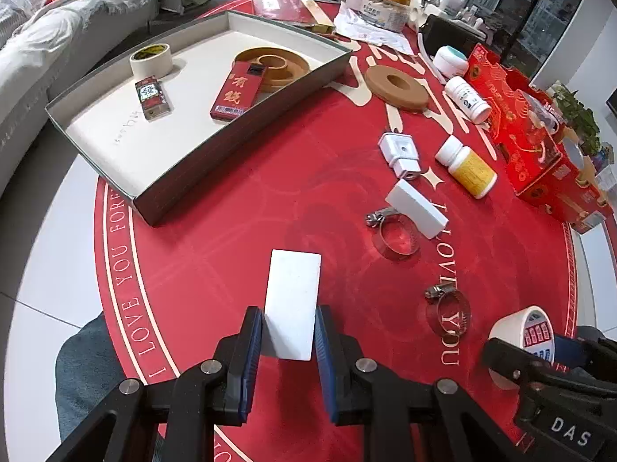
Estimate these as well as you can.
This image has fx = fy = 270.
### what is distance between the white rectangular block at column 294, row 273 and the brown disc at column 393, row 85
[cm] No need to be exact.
Around 27cm.

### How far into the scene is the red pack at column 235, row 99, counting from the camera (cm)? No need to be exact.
Looks like 21cm.

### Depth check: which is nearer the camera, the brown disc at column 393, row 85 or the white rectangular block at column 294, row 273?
The nearer one is the white rectangular block.

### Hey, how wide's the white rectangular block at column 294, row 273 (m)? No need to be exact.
Best guess: 0.02m.

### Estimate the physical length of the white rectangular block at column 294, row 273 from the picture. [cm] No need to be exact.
It's 5cm long.

